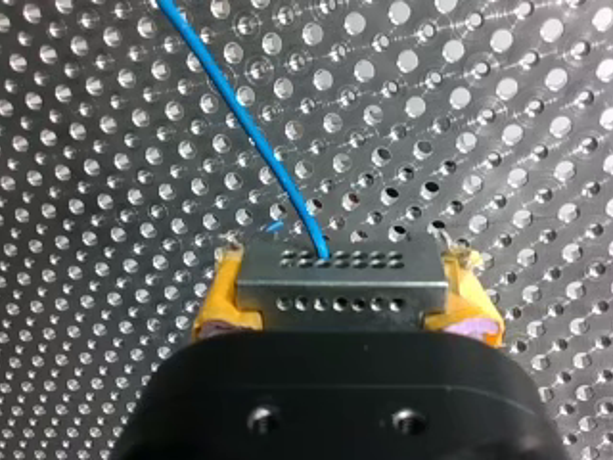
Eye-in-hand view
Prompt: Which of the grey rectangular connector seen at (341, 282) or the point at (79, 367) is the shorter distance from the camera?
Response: The grey rectangular connector seen at (341, 282)

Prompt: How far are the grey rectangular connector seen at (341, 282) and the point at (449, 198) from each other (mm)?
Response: 173 millimetres

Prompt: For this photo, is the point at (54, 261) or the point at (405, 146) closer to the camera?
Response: The point at (405, 146)

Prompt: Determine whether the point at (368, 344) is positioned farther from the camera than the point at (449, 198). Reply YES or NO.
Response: NO

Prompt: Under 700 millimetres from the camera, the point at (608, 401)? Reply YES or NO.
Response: YES

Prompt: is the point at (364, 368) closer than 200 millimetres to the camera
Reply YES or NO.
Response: YES

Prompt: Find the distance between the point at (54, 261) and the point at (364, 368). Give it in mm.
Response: 323 millimetres

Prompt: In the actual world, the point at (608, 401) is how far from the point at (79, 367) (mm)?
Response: 323 millimetres

